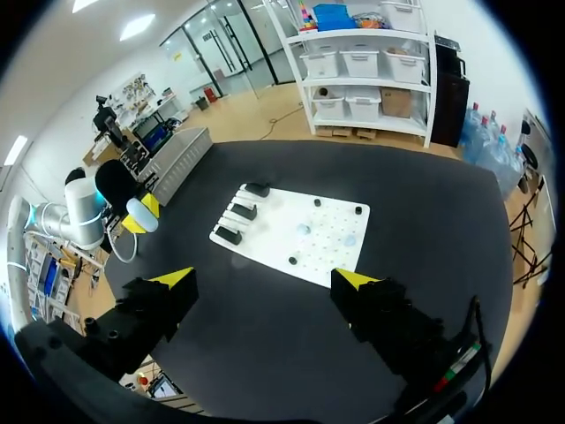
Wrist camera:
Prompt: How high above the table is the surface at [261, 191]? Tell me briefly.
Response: The surface at [261, 191] is 26 mm above the table.

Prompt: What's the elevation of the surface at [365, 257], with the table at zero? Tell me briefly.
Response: Relative to the table, the height of the surface at [365, 257] is 0 mm.

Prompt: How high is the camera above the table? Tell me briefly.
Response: The lens's height over the table is 298 mm.

